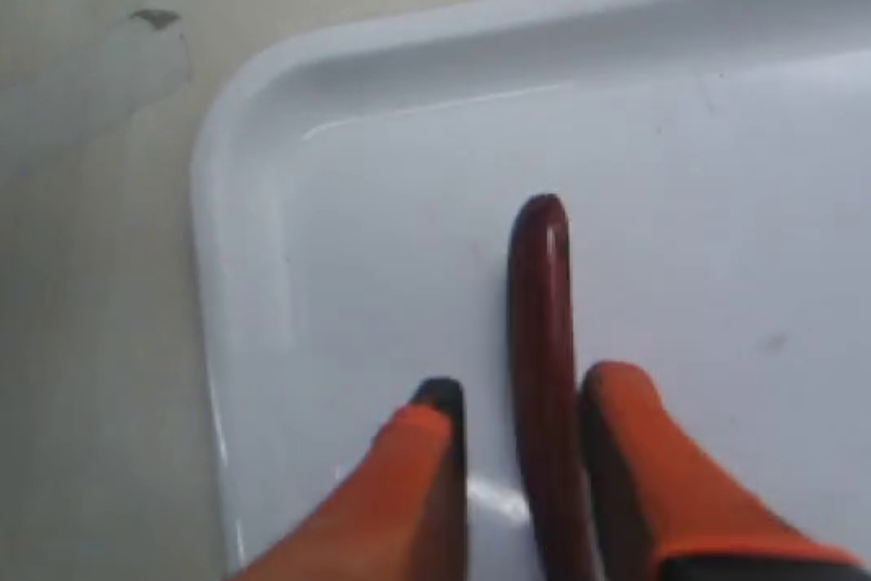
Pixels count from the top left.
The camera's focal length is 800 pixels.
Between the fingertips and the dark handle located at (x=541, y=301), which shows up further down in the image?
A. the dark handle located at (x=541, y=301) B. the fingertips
B
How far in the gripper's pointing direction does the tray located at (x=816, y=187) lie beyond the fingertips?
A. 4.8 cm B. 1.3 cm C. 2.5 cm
A
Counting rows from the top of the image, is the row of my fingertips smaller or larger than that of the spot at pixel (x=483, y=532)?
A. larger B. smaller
B
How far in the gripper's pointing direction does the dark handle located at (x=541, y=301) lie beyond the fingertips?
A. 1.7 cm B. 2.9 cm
B
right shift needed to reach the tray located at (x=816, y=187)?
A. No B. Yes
B
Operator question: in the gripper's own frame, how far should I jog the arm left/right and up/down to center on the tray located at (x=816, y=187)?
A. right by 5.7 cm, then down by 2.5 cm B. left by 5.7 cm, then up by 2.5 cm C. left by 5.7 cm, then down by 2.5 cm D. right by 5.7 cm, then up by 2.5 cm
D
